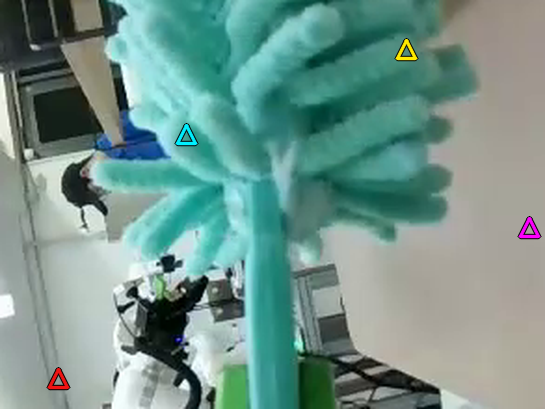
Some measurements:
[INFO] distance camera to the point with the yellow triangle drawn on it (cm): 12.7
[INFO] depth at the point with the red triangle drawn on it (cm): 582.6
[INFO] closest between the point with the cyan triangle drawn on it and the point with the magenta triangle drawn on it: point with the cyan triangle drawn on it
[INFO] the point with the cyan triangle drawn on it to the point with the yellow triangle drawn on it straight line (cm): 4.6
